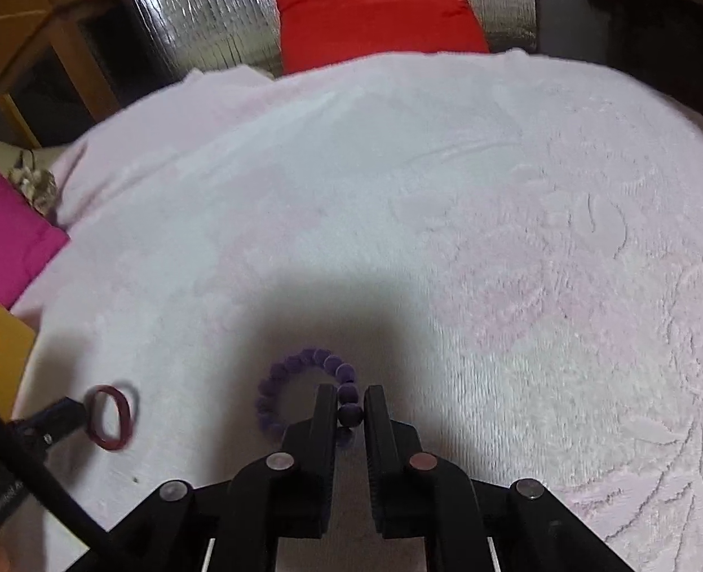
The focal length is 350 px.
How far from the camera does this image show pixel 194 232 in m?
0.267

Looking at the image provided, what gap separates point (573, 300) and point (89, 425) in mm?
307

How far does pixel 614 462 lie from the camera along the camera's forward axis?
98 mm

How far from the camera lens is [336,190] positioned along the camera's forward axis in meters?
0.246

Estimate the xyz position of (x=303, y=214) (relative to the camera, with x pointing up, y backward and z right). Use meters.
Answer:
(0.051, -0.238, -0.033)

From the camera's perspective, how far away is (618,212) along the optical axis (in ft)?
0.581

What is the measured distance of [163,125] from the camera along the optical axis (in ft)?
1.436

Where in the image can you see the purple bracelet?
[278, 374]

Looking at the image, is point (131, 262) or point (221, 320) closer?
point (221, 320)

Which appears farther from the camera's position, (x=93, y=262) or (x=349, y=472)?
(x=93, y=262)

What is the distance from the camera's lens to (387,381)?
15.0 centimetres

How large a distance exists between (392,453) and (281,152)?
0.303 meters

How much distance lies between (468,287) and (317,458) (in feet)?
0.396

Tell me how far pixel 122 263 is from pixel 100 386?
13.5cm

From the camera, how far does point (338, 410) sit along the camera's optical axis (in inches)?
4.63

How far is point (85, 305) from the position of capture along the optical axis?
0.258 m

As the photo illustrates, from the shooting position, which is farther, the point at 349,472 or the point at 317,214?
the point at 317,214

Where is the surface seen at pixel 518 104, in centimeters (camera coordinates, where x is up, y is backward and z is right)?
(18.8, -28.9, 17.0)
